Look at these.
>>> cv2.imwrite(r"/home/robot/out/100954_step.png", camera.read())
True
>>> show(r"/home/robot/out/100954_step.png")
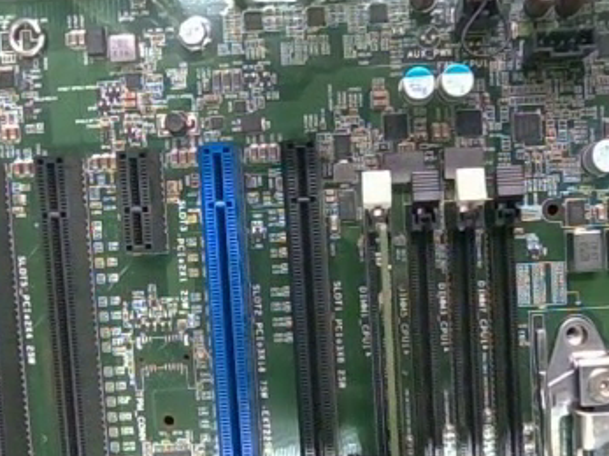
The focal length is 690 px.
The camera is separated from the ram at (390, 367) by 0.172m.
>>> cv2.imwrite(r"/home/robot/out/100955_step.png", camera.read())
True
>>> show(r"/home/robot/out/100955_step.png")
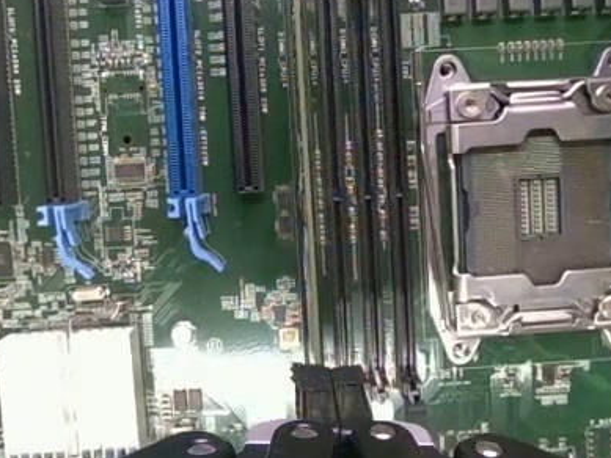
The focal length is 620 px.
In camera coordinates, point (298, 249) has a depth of 0.205m.
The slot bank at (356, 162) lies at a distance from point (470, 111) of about 0.040m.
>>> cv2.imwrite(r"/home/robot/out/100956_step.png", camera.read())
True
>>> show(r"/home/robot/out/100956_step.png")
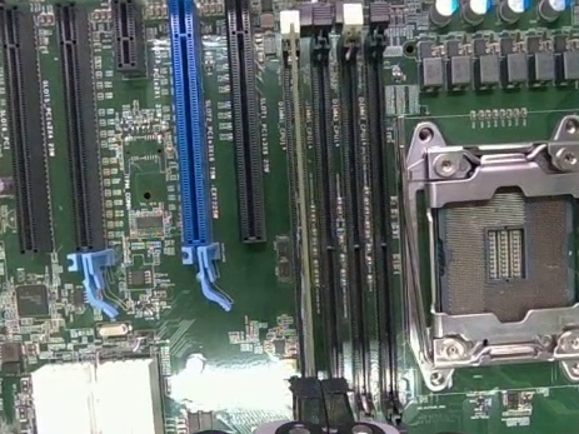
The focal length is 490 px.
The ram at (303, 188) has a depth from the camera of 0.186m.
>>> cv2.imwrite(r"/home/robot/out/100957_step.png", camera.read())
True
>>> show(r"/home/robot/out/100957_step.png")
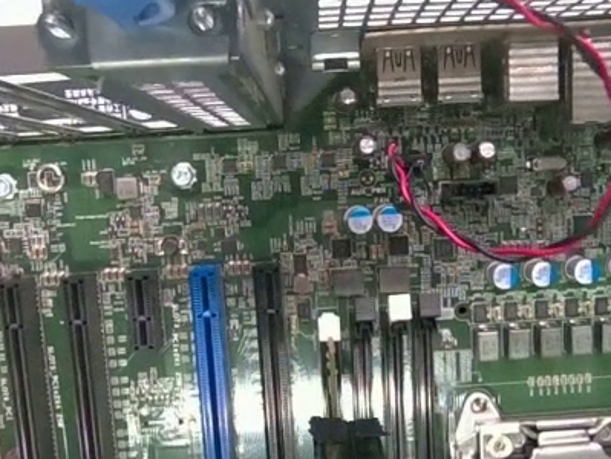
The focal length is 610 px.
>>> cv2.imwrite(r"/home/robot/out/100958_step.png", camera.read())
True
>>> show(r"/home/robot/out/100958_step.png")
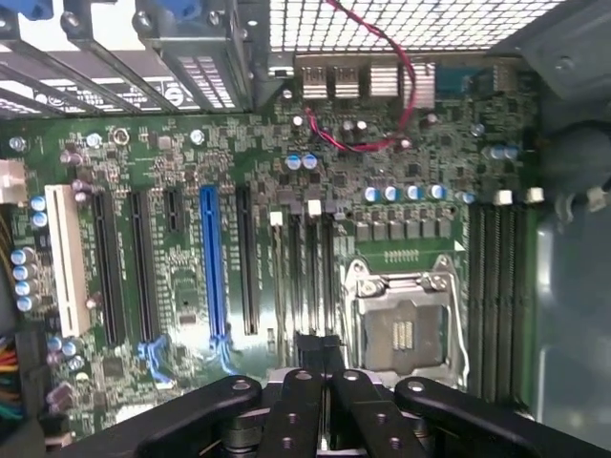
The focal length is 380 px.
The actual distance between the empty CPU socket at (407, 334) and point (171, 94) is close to 0.193m.
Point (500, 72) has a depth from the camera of 0.205m.
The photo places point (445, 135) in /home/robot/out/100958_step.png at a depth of 0.230m.
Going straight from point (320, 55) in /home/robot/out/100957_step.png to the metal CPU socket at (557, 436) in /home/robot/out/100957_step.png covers 0.144m.
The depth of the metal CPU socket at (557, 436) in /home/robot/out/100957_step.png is 0.195m.
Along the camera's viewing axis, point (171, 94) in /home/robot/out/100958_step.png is 0.177m out.
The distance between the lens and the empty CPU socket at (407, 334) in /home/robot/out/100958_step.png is 0.239m.
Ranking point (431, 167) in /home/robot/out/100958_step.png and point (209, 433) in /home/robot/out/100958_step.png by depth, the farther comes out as point (431, 167) in /home/robot/out/100958_step.png.
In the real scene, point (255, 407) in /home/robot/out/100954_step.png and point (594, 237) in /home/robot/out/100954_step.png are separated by 0.096m, point to point.
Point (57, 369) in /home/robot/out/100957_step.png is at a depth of 0.200m.
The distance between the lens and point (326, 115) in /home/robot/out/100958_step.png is 0.222m.
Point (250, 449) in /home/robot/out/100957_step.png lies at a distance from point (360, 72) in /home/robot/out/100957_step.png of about 0.128m.
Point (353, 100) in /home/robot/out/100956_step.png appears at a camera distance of 0.185m.
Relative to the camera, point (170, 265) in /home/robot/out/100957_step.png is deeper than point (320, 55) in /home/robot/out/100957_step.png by 0.032m.
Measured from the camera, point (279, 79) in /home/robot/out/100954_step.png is 0.179m away.
